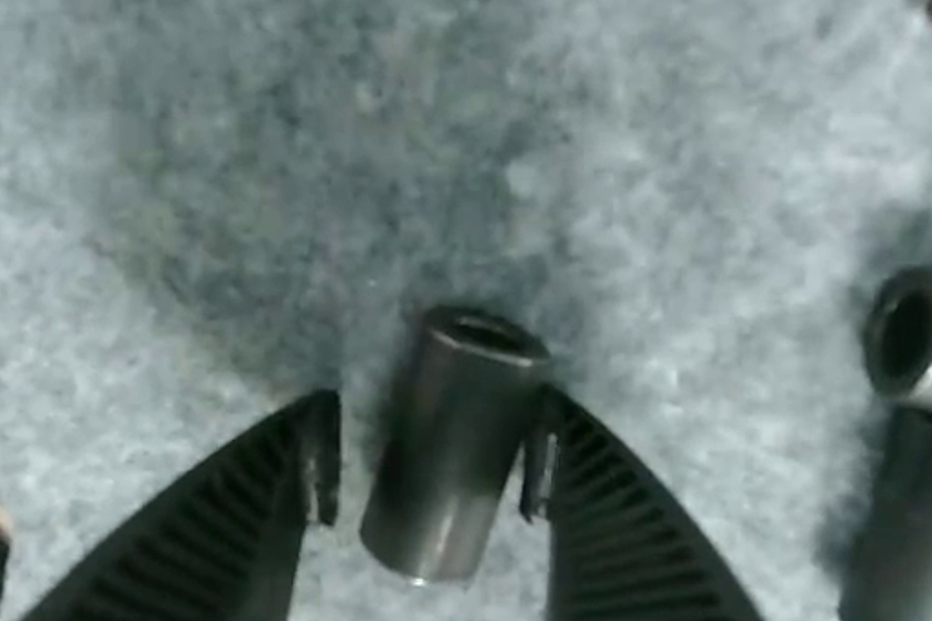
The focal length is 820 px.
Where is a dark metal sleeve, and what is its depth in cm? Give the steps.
Pixel: (453, 436)
Edges: (401, 574), (496, 317)
Apparent size = √((496 − 401)² + (574 − 317)²) = 274 px
Actual size ≈ 3.7 cm
Depth = focal length × actual size ÷ apparent size = 820 × 3.7 ÷ 274 = 11.1 cm
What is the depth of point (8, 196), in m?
0.118
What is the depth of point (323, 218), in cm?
11.4
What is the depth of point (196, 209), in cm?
11.6
